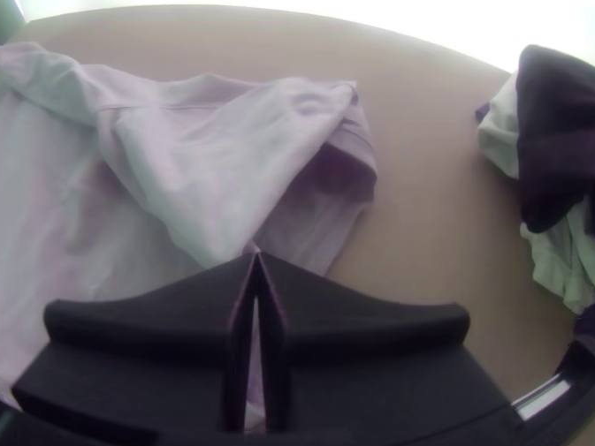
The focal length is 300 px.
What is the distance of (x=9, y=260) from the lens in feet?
0.608

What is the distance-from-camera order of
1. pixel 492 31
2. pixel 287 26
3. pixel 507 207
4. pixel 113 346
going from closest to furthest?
pixel 113 346, pixel 507 207, pixel 287 26, pixel 492 31

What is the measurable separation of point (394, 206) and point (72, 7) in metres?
0.980

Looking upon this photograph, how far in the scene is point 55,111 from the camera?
230 millimetres

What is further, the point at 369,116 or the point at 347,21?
the point at 347,21

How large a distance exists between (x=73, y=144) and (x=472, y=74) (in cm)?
45.6

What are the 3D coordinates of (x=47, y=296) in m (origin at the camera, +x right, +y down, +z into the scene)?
(-0.195, 0.068, 0.177)

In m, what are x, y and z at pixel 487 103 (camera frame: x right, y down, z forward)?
(0.215, -0.120, 0.269)

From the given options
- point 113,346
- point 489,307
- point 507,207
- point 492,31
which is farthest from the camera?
point 492,31

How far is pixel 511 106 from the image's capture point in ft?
0.666

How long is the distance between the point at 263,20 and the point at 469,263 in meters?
0.361

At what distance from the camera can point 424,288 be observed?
198 millimetres

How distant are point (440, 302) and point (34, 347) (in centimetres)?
30.9

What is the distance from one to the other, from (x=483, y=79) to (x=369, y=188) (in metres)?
0.246

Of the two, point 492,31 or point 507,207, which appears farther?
point 492,31

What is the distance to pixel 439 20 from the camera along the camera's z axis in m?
0.408

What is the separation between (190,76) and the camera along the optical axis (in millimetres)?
279

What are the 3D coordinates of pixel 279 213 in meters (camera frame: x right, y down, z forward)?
(-0.012, -0.007, 0.213)

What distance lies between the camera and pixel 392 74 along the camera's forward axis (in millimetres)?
286

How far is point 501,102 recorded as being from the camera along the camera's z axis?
8.56 inches

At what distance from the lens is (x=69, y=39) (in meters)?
0.334

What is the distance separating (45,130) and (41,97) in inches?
1.95

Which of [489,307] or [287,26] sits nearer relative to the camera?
[489,307]
